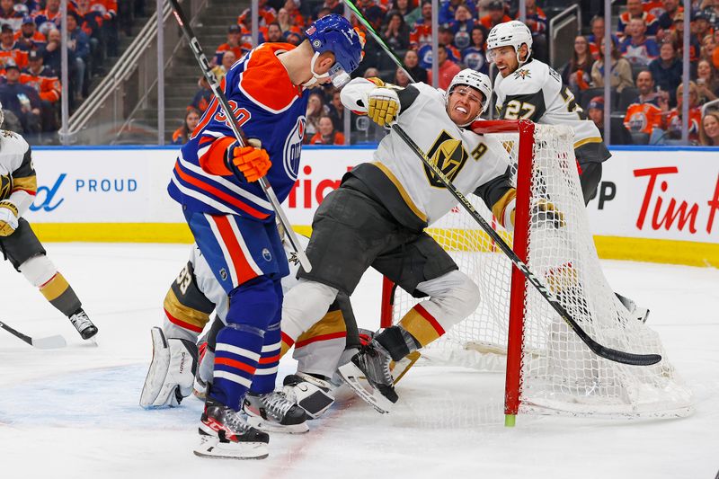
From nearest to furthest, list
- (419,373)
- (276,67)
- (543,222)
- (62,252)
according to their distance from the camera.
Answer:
1. (276,67)
2. (543,222)
3. (419,373)
4. (62,252)

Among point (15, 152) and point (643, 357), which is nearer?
point (643, 357)

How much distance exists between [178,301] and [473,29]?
984 cm

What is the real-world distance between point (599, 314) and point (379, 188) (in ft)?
2.55

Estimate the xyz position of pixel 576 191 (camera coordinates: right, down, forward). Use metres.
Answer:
(0.67, -0.15, 6.50)

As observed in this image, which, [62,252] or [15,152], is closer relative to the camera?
[15,152]

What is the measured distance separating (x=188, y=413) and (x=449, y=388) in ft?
3.76

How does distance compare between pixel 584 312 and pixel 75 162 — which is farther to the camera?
pixel 75 162

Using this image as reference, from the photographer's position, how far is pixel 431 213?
660cm

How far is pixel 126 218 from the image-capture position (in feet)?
51.8

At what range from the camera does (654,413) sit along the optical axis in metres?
6.08

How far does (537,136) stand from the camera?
5.99 m

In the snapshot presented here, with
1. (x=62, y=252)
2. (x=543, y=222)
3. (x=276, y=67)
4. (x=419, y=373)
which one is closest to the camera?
(x=276, y=67)

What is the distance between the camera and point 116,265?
13.3m

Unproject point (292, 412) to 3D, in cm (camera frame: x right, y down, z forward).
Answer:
(-18, 47, 576)

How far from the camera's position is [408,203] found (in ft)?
21.3

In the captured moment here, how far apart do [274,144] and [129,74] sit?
38.4ft

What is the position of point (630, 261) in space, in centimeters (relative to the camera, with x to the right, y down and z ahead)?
(176, 14, 1372)

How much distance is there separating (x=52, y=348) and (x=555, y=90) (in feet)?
7.31

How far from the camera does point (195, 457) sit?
5316 millimetres

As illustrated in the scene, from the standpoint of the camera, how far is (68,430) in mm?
5820

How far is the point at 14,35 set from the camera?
17797 millimetres

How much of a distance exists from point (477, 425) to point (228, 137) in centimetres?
130
